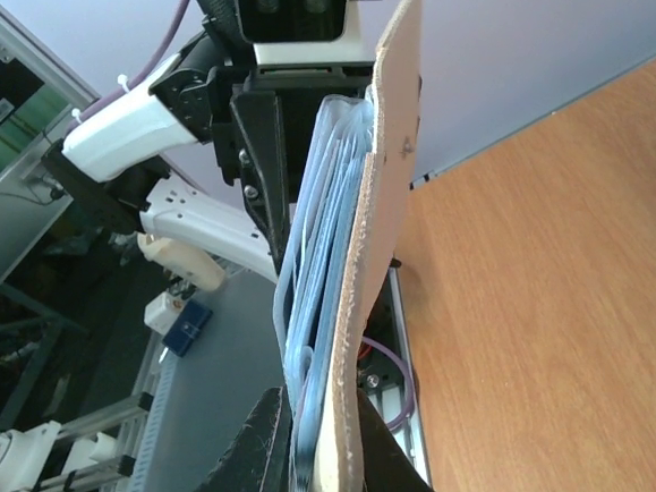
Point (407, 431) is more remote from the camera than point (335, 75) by 27.7 centimeters.
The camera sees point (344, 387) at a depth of 7.1 centimeters.
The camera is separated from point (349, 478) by 6.1 centimeters.
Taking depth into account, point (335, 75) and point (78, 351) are 387.1 centimeters apart.
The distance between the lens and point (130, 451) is 74.4 centimeters.
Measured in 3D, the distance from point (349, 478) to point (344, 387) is 1.4 centimeters.
